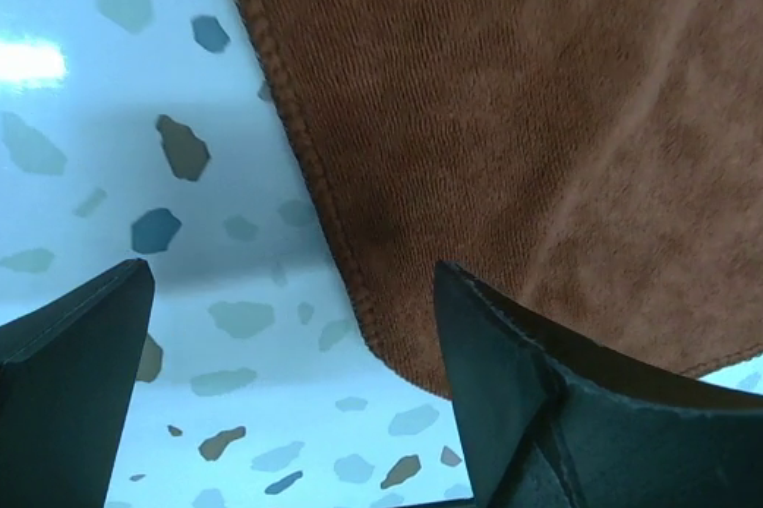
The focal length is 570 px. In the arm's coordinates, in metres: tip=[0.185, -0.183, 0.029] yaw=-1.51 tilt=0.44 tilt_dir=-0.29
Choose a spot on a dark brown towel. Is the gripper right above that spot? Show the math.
Dark brown towel: pixel (511, 19)
Spot straight below the gripper: (282, 236)
Error right in the picture ≈ 0.059 m
Error up in the picture ≈ 0.061 m
Picture right, in the arm's axes = (cos(yaw), sin(yaw)) = (cos(-1.51), sin(-1.51)) = (0.061, -0.998)
Picture up, in the arm's axes = (-sin(yaw), cos(yaw)) = (0.998, 0.061)
Move = error right · picture right + error up · picture up = 0.059 · (0.061, -0.998) + 0.061 · (0.998, 0.061) = (0.064, -0.055) m
Target = tip + move = (0.185, -0.183) + (0.064, -0.055) = (0.249, -0.238) m
Distance to move = √(0.064² + (-0.055)²) = 0.084 m
Lined up (within 0.02 m)? 0.084 ≥ 0.02, so no
